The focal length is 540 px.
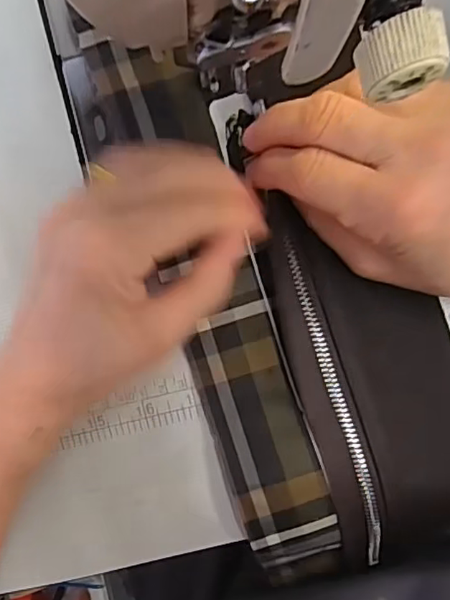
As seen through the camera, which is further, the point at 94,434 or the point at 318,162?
the point at 94,434

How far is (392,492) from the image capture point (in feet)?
0.809

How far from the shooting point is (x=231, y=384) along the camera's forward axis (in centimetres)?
25.9

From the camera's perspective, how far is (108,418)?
259 millimetres

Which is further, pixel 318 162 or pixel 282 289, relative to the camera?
pixel 282 289

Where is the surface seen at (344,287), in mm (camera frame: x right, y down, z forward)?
(53, -3, 255)

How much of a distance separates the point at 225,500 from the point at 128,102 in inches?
7.40

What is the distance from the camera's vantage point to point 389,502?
247mm

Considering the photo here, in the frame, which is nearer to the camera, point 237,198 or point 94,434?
point 237,198

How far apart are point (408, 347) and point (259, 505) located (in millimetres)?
99

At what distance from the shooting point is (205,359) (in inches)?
10.25

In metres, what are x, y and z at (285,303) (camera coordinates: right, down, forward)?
(0.027, 0.004, 0.256)

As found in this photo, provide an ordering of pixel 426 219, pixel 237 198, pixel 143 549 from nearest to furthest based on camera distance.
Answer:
pixel 426 219, pixel 237 198, pixel 143 549

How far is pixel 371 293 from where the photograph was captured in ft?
0.830

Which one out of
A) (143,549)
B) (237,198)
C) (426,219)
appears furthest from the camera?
(143,549)

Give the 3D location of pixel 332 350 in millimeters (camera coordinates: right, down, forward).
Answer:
(49, 25, 254)

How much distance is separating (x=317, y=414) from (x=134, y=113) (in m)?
0.158

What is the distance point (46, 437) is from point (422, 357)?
0.555ft

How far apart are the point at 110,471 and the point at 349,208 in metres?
0.161

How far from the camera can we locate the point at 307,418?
251 mm

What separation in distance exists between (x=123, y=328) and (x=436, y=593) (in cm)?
16.7

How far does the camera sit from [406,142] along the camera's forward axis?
20.7 cm

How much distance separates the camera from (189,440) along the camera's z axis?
257 mm
